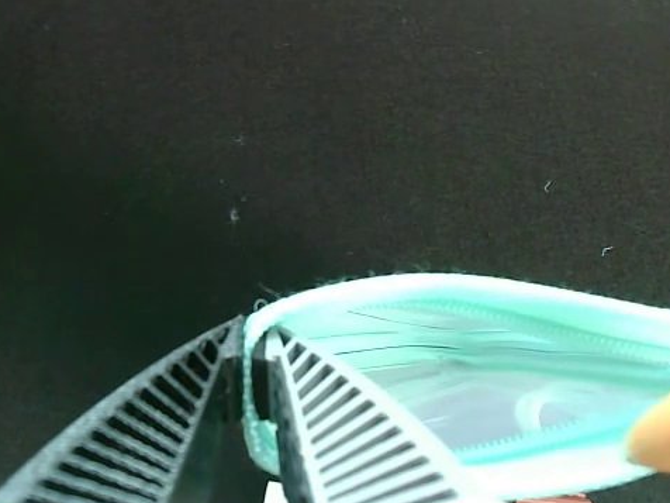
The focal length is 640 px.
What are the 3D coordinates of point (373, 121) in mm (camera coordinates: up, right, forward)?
(66, 20, 324)

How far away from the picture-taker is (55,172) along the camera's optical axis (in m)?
0.295

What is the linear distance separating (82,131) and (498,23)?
0.221m

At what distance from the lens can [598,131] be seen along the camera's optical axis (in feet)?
1.122

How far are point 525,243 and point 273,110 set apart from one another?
0.142m

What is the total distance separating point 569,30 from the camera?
0.349 meters

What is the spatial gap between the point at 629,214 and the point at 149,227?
9.48 inches

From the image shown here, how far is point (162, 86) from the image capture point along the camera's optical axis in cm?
31.0

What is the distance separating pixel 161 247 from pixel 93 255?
0.102 ft

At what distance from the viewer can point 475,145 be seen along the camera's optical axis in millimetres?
330

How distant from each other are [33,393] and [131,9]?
0.626 feet

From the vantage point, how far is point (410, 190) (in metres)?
0.322

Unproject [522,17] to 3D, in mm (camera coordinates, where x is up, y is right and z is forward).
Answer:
(124, 100, 346)

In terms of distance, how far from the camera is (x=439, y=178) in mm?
325

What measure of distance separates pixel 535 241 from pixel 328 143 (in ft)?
0.376

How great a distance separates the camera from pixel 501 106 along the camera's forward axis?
0.336m

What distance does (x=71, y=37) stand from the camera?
12.06 inches

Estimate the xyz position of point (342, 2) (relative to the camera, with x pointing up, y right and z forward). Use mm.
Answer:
(130, 4, 332)
